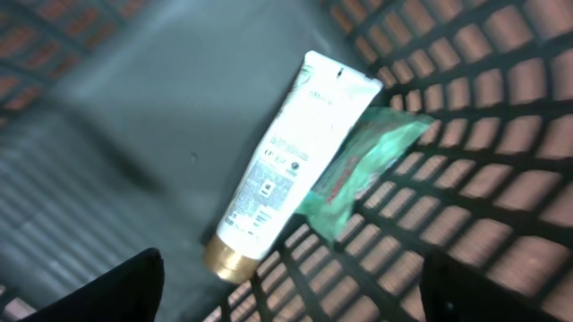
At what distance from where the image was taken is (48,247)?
25.6 centimetres

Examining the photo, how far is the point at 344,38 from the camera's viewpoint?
274 mm

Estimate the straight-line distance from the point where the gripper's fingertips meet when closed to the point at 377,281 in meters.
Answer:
0.106

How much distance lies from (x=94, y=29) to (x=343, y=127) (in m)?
0.208

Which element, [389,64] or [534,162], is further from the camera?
[389,64]

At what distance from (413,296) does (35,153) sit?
0.309 metres

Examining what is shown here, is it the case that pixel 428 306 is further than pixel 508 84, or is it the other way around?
pixel 508 84

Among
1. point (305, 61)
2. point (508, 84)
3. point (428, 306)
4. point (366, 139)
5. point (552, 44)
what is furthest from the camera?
point (305, 61)

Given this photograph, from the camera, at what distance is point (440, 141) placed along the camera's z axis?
21.6 cm

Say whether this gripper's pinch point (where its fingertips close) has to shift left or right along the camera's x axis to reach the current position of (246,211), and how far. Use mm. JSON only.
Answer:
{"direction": "left", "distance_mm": 34}

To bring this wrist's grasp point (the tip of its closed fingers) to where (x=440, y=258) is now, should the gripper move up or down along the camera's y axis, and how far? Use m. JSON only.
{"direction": "down", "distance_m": 0.018}

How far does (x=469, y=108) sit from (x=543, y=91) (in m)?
0.046

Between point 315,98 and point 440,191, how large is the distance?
0.413 feet

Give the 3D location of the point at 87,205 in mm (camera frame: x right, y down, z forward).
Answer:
(-181, 39, 260)

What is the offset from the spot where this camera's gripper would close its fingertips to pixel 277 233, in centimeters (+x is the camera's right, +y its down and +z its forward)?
(-0.8, 2.8, 15.7)

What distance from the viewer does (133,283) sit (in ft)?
0.257

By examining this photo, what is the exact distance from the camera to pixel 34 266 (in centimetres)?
25.4

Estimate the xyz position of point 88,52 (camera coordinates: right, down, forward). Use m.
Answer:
(-0.159, -0.087, 0.230)

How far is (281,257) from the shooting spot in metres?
0.264

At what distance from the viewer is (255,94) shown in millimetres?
279

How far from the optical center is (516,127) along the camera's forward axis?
0.553 ft

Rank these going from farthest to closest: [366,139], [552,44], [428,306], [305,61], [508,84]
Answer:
[305,61], [366,139], [508,84], [552,44], [428,306]

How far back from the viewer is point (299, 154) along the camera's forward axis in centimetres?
25.0

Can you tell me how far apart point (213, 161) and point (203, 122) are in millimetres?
38

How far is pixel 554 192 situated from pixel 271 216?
18.1 cm

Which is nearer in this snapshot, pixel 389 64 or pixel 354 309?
pixel 354 309

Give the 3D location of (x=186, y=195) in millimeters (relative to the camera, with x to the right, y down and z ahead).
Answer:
(-96, 32, 276)
